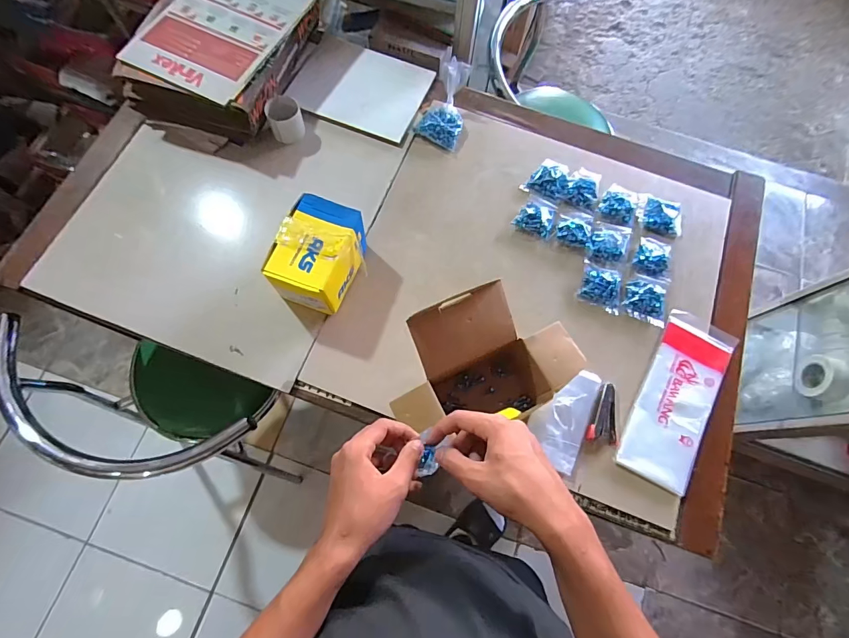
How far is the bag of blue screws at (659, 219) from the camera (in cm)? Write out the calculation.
Endpoints: (638, 216), (681, 216)
Real span ~ 7.9 cm
Span in the image = 681 - 638 = 43 px
Focal length ~ 410 px
Depth = focal length * real span / span in the image = 410 * 7.9 / 43 = 75.3 cm
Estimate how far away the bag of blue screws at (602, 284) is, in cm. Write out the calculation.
Endpoints: (577, 289), (619, 303)
Real span ~ 7.4 cm
Span in the image = sqrt((619 - 577)**2 + (303 - 289)**2) = 44 px
Depth = focal length * real span / span in the image = 410 * 7.4 / 44 = 69.0 cm
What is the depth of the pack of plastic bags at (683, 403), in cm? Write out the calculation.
Endpoints: (700, 321), (647, 480)
Real span ~ 26.5 cm
Span in the image = sqrt((700 - 647)**2 + (480 - 321)**2) = 168 px
Depth = focal length * real span / span in the image = 410 * 26.5 / 168 = 64.7 cm
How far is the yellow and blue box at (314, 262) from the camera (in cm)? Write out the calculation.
Endpoints: (338, 203), (296, 303)
Real span ~ 17.0 cm
Span in the image = sqrt((338 - 296)**2 + (303 - 203)**2) = 108 px
Depth = focal length * real span / span in the image = 410 * 17.0 / 108 = 64.5 cm
